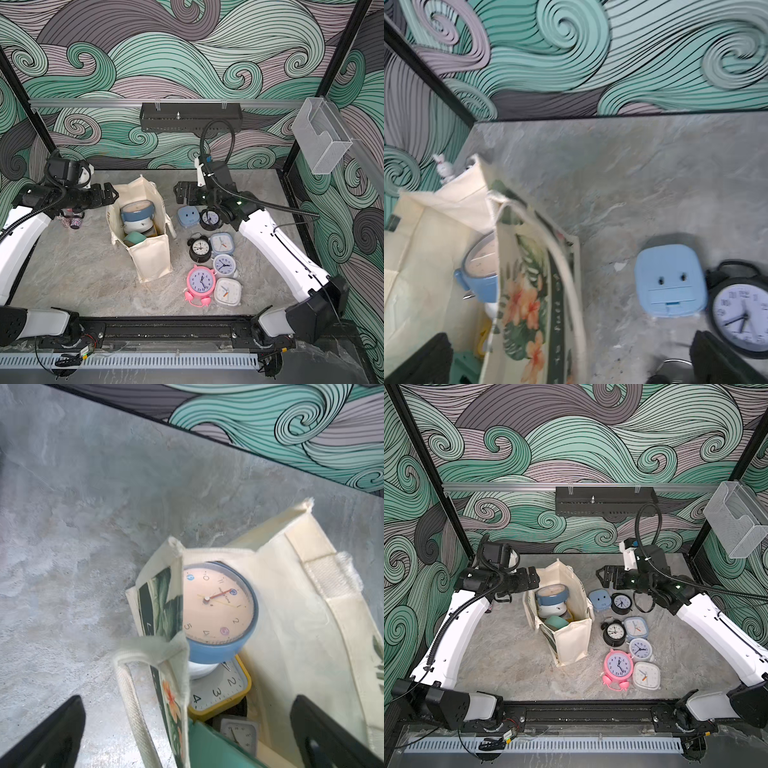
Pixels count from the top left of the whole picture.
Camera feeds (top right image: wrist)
The left/right displacement of the black round clock @ <748, 315> relative to the tool tip is 228 mm right.
Horizontally, the blue clock @ <670, 279> is offset from the gripper to the right.
To be level with the black round clock @ <748, 315>, the gripper must still advance 160 mm.
